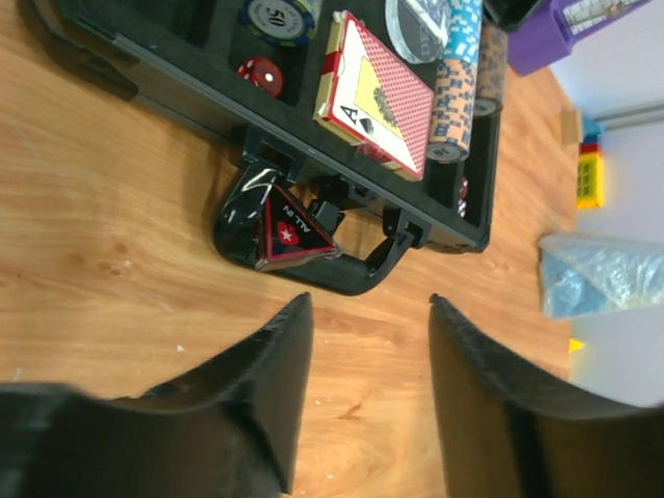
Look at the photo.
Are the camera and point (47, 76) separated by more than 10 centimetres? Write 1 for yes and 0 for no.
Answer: 1
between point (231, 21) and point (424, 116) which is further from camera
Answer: Point (424, 116)
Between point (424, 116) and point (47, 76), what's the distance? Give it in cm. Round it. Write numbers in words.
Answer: Twenty-one centimetres
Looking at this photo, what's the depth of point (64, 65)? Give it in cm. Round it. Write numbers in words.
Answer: Nineteen centimetres
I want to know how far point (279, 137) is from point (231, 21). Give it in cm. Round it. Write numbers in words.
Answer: Five centimetres
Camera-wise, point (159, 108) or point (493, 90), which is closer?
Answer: Point (159, 108)
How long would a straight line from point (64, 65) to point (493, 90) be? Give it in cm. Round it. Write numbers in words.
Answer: Thirty centimetres
